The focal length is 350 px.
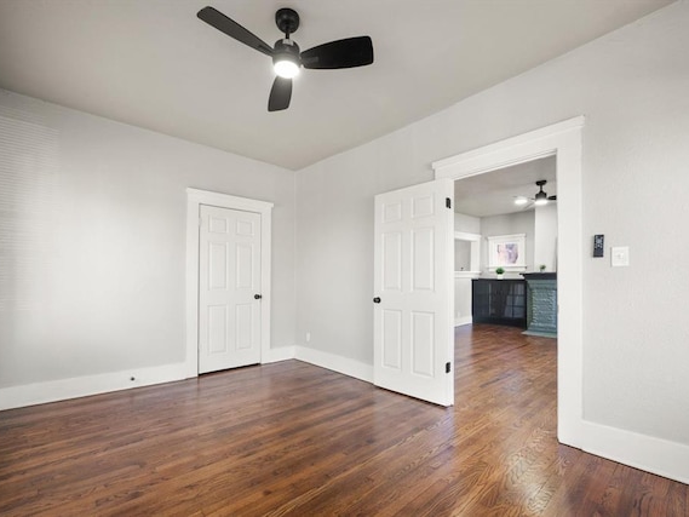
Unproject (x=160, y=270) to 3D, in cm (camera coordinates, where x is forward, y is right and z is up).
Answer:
(387, -209, -14)

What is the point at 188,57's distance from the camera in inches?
100

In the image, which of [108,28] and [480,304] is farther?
[480,304]

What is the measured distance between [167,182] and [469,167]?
3.26m

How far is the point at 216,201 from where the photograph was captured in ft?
14.1

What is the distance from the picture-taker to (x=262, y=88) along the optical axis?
9.77 ft

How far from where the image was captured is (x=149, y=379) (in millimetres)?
3735

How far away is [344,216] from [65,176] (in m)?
2.97

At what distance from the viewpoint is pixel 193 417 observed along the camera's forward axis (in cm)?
293

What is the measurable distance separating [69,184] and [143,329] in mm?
1640

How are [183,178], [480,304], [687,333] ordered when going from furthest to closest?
[480,304] > [183,178] > [687,333]

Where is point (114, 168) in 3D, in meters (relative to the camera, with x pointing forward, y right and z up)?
(3.60, -2.44, 0.95)

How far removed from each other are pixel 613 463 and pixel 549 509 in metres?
0.80

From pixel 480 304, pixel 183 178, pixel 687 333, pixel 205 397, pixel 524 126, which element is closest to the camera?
pixel 687 333

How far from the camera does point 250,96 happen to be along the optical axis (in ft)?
10.1

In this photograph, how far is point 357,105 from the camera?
129 inches

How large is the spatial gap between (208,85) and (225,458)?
289cm

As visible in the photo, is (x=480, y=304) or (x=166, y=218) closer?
(x=166, y=218)

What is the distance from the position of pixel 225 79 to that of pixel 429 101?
5.87ft

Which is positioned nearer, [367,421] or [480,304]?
[367,421]

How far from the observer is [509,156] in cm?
289

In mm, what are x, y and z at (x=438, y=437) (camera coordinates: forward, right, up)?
(2620, 699, -1335)

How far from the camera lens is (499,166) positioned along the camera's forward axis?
2.99 meters
